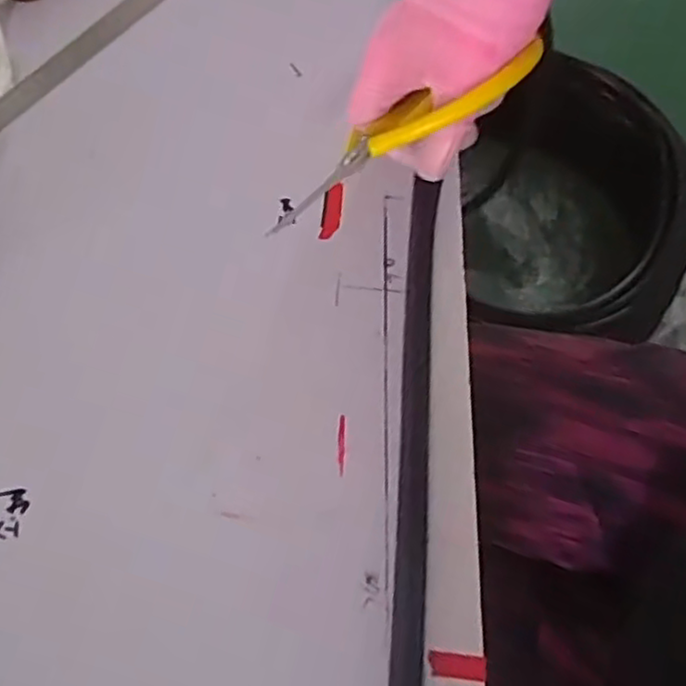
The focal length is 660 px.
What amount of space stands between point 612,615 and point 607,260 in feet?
2.800

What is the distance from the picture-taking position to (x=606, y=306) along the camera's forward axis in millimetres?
990

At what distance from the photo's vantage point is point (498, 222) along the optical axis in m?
1.085

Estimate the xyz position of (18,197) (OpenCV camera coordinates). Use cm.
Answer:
(-18.9, -8.5, 35.5)

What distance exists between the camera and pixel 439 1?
12.38 inches

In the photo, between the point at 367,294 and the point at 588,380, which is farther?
the point at 588,380

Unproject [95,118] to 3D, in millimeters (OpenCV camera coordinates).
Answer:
(-152, -139, 380)

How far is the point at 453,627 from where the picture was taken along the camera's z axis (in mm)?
323

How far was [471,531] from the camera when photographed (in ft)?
1.121

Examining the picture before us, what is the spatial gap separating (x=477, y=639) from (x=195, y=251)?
0.239 meters

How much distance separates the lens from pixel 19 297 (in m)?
0.338

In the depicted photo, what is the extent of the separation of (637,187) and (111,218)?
3.624 ft

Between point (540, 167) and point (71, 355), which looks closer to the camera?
point (71, 355)

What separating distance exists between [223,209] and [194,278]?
0.045 m

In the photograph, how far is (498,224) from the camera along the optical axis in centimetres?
108.5

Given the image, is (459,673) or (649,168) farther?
(649,168)

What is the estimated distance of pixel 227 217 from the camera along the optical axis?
376mm

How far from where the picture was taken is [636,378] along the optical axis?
0.465 metres

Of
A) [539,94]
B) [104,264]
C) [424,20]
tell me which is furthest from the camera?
[539,94]

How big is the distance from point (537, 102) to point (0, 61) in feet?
3.328

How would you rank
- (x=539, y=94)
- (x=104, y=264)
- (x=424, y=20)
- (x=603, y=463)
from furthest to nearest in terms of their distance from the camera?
(x=539, y=94)
(x=603, y=463)
(x=104, y=264)
(x=424, y=20)

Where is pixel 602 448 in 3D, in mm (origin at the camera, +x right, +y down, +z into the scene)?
(153, 62, 441)

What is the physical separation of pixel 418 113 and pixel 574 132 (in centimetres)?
99.9
